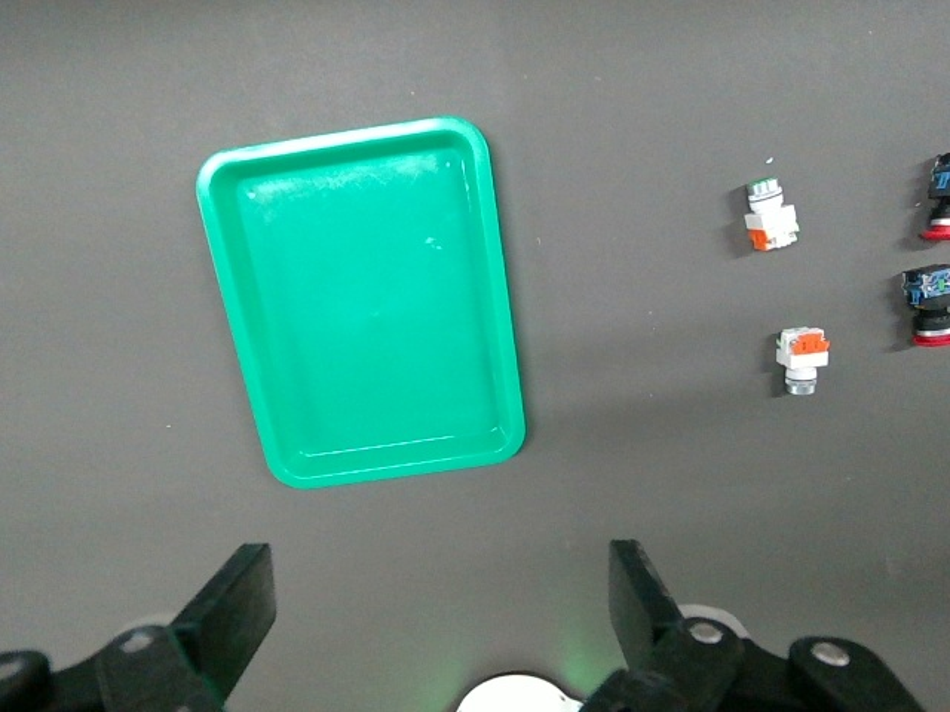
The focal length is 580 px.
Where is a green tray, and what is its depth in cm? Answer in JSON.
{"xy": [364, 304], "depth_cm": 56.6}
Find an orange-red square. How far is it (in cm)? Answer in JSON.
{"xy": [811, 343], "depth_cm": 55.4}
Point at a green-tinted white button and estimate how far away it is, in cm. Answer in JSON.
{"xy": [769, 217], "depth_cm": 51.7}
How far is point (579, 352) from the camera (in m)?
0.58
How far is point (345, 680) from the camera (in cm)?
68.9
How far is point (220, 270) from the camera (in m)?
0.53
